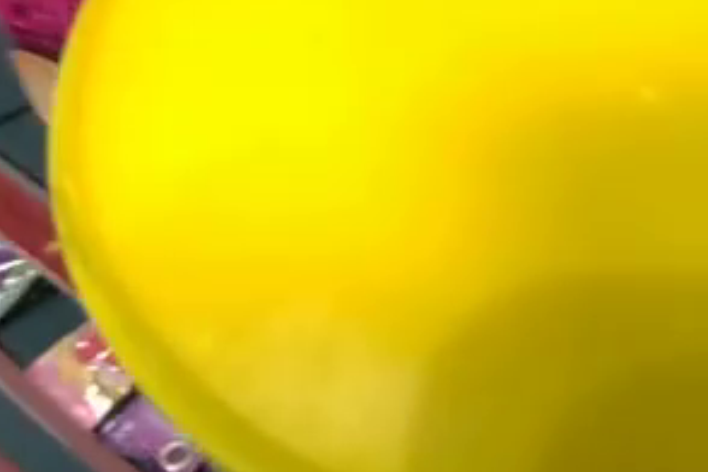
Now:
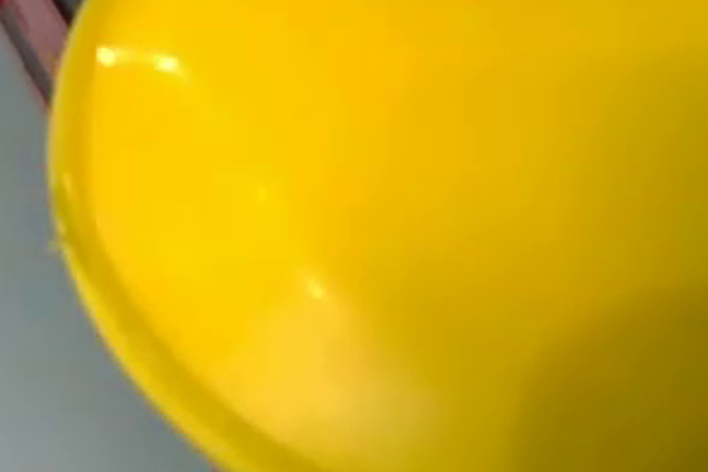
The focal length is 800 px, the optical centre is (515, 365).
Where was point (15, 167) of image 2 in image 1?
out of view
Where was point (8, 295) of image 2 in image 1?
out of view
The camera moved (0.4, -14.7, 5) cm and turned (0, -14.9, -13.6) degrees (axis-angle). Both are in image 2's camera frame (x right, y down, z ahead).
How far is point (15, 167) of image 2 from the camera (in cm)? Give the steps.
Same point in image 1: out of view, so can't triangulate
Depth ≈ 155.4 cm
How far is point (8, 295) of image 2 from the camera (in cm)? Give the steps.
Same point in image 1: out of view, so can't triangulate
Depth ≈ 144.5 cm
